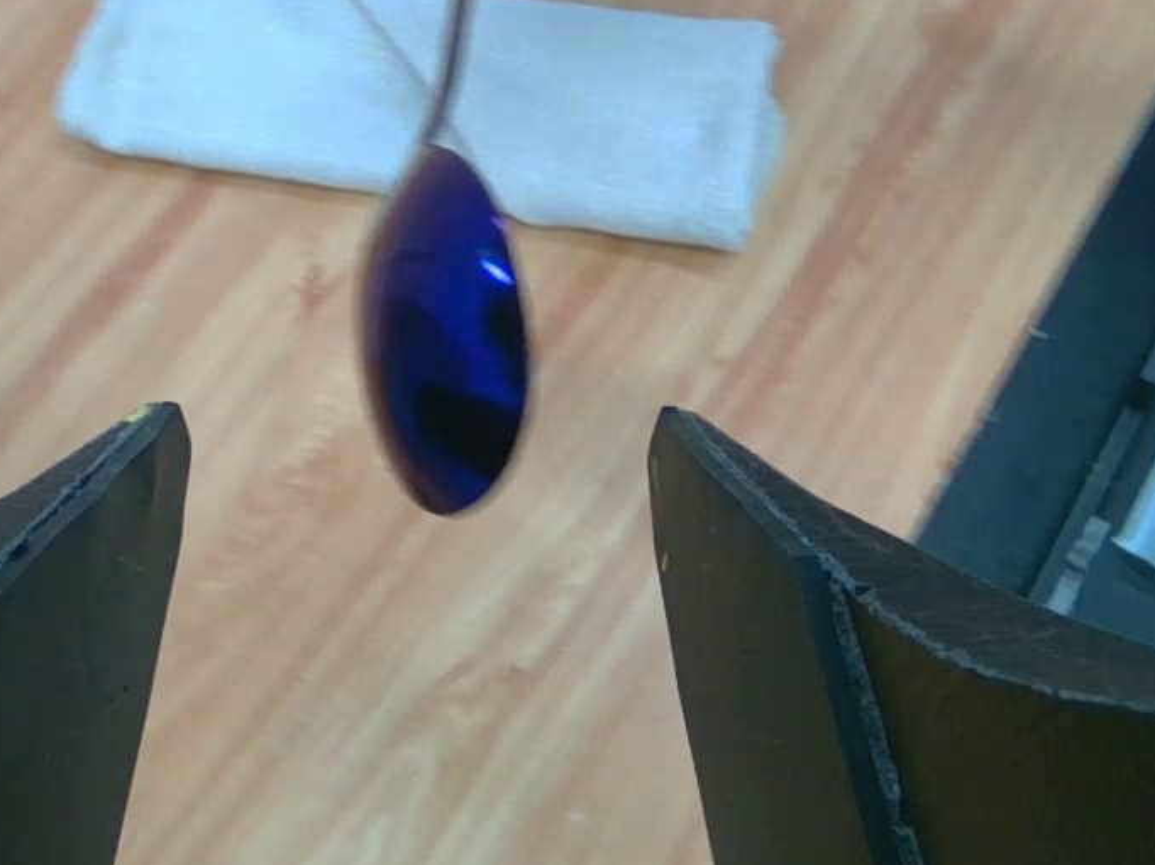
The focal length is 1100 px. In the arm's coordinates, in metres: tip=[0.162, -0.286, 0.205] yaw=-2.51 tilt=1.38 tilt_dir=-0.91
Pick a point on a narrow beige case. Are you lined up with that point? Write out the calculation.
Narrow beige case: pixel (596, 127)
Where the gripper would land if lowered straight down: (526, 691)
Gap right in the image ≈ 0.032 m
Gap up in the image ≈ 0.176 m
Image right, in the arm's axes = (cos(yaw), sin(yaw)) = (cos(-2.51), sin(-2.51)) = (-0.807, -0.590)
Image up, in the arm's axes = (-sin(yaw), cos(yaw)) = (0.590, -0.807)
Move = gap right × image right + gap up × image up = 0.032 × (-0.807, -0.590) + 0.176 × (0.590, -0.807) = (0.078, -0.161) m
Target = tip + move = (0.162, -0.286) + (0.078, -0.161) = (0.240, -0.447) m
Distance to move = √(0.078² + (-0.161)²) = 0.179 m
Lined up (within 0.02 m)? 0.179 ≥ 0.02, so no
